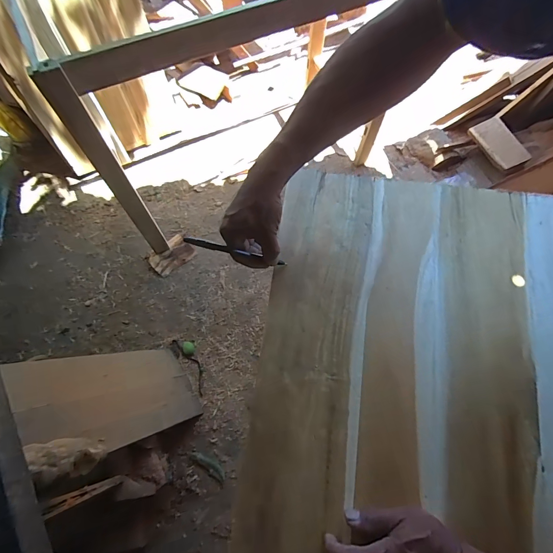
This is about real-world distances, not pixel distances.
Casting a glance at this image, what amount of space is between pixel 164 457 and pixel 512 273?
3.237 feet

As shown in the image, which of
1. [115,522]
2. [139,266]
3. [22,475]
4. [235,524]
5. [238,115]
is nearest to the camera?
[22,475]

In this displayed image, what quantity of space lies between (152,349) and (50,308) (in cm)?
45.9

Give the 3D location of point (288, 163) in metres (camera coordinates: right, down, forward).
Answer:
(0.014, -0.132, 0.377)

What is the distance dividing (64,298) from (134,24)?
110.3 cm

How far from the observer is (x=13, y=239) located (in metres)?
1.34

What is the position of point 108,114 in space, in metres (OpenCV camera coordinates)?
(-0.698, -0.672, 1.336)

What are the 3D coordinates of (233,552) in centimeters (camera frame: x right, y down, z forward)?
(-4.5, 28.6, 33.2)

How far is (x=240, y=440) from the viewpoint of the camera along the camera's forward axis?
1068 millimetres

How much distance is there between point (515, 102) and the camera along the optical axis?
4.532ft

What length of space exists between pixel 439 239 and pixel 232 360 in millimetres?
866

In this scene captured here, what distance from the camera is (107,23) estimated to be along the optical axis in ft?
3.92

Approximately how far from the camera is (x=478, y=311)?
43.9 centimetres

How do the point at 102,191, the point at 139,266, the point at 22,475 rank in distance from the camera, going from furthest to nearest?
1. the point at 102,191
2. the point at 139,266
3. the point at 22,475

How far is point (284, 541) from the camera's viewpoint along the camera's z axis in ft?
1.10

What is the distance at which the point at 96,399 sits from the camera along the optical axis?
0.81 m

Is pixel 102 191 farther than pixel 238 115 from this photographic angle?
No

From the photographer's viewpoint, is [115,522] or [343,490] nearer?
[343,490]

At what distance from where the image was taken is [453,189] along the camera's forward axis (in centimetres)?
52.4

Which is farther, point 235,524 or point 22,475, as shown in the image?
point 235,524

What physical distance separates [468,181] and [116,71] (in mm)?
1326

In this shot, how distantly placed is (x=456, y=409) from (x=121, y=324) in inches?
45.06

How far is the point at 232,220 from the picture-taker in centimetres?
39.1
